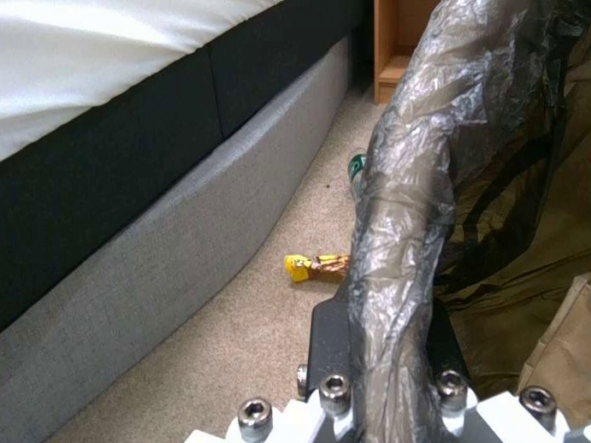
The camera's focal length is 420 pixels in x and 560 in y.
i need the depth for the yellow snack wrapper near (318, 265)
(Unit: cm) 74.7cm, roughly.
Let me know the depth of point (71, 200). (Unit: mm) About 494mm.
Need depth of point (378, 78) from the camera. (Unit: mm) Estimated at 1186mm.
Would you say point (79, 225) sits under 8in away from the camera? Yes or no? no
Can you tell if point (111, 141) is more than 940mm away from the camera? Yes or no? no
